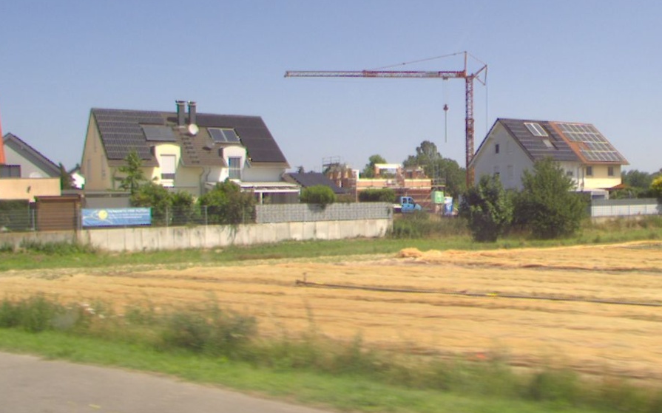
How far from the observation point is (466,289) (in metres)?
21.0

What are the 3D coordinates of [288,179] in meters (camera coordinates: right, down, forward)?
(-3.48, -2.31, 64.42)

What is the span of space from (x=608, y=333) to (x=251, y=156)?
171 feet

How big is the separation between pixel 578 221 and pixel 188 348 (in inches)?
2033

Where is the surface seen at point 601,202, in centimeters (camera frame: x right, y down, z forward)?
(2595, -39, 6690)

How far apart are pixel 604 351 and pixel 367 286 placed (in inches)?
523

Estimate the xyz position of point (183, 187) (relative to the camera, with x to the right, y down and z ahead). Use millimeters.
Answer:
(-11632, -1478, 60792)

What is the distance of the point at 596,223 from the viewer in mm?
65852

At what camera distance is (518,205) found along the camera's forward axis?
6182cm

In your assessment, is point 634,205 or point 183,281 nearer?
point 183,281

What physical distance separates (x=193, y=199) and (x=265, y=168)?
1499 cm

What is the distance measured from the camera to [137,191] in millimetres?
51171

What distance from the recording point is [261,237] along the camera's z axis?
51398 mm

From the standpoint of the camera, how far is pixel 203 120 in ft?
217

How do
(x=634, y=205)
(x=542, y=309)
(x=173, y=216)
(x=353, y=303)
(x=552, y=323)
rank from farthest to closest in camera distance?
(x=634, y=205), (x=173, y=216), (x=353, y=303), (x=542, y=309), (x=552, y=323)

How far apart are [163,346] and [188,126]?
5594 cm

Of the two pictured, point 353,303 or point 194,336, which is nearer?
point 194,336

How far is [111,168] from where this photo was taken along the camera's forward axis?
5845cm

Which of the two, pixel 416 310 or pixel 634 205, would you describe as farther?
pixel 634 205

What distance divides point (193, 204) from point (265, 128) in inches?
777

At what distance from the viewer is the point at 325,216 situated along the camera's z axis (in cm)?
5355

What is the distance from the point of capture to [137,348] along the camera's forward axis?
10.5 m

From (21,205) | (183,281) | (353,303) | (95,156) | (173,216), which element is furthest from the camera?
(95,156)
